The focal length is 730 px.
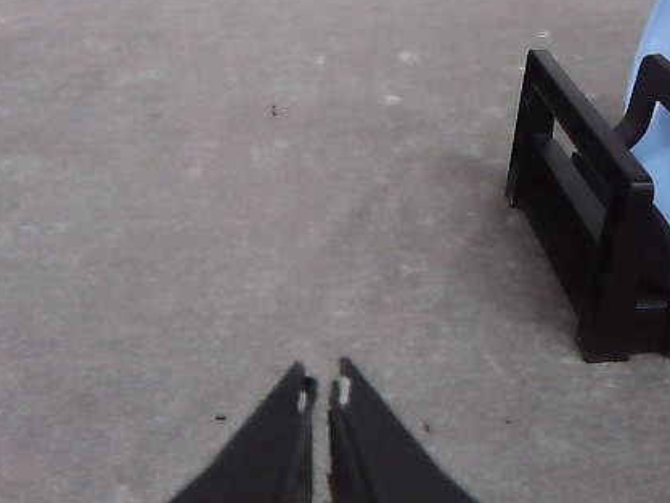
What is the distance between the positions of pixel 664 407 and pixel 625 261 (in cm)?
5.5

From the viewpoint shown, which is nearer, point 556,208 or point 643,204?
point 643,204

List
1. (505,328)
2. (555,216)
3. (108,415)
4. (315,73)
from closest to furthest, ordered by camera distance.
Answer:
1. (108,415)
2. (505,328)
3. (555,216)
4. (315,73)

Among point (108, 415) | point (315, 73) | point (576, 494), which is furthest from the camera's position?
point (315, 73)

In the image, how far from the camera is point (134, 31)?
23.13 inches

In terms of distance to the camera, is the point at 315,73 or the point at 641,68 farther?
the point at 315,73

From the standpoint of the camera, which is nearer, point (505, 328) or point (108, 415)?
point (108, 415)

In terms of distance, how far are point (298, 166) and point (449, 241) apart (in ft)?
0.341

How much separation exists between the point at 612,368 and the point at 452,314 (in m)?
0.064

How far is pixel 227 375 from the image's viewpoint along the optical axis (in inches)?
11.05

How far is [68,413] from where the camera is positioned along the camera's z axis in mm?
266

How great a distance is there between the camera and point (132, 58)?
1.770 feet

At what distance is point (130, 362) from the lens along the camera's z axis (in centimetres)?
28.7

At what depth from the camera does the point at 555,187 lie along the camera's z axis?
0.320 meters

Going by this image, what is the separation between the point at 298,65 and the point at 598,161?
305 mm

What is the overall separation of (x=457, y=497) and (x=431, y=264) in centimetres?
25.2

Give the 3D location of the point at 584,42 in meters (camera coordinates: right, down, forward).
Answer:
(0.188, -0.158, 0.548)

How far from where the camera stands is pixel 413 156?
41.3 centimetres

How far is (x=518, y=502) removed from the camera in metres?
0.237

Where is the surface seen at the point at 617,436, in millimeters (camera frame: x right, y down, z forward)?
(97, 63, 258)

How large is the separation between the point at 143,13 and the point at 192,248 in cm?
35.8

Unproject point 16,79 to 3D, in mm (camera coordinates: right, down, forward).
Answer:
(-226, -122, 511)

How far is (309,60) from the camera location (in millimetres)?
530
